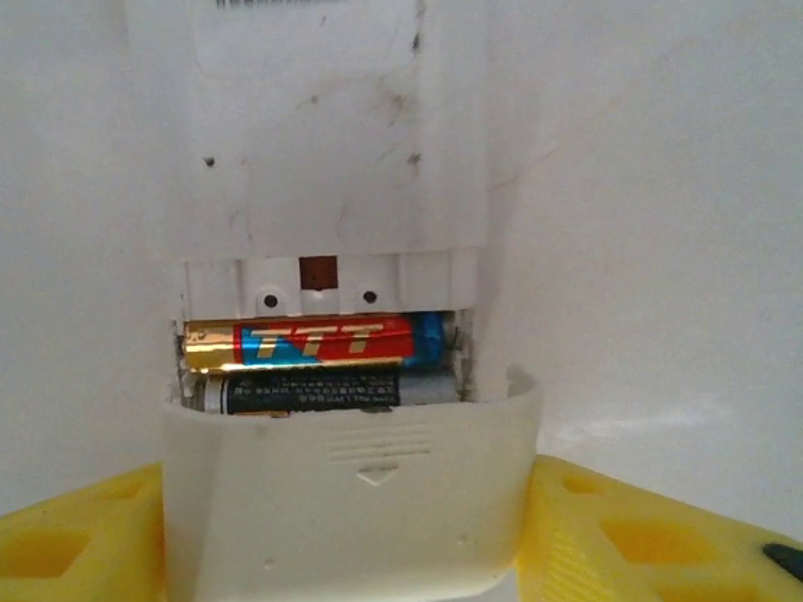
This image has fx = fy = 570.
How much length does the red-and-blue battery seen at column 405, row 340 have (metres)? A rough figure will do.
0.04 metres

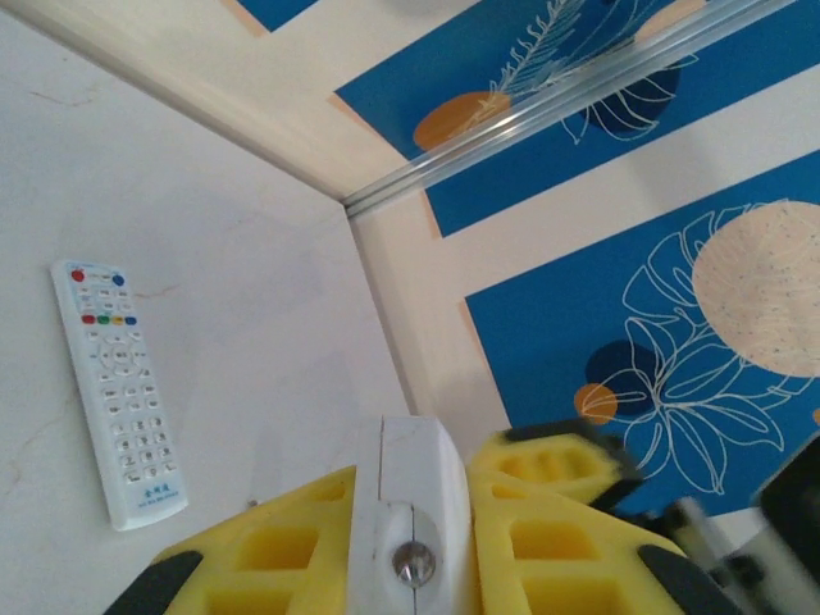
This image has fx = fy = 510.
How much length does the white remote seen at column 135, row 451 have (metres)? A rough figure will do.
0.18 metres

